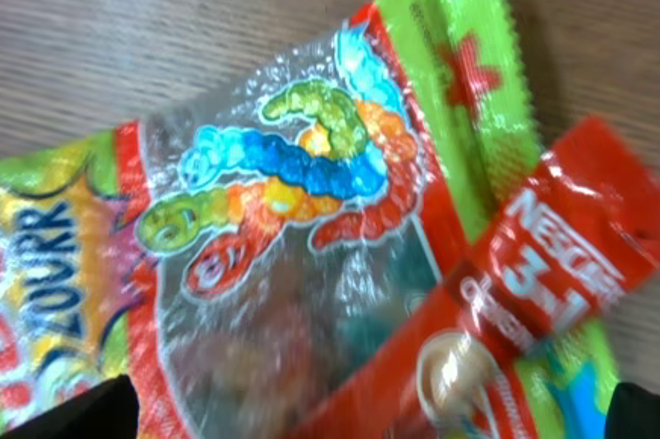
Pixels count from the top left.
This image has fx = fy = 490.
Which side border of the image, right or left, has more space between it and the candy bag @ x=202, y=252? Right
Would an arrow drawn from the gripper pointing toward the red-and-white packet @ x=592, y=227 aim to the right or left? Right
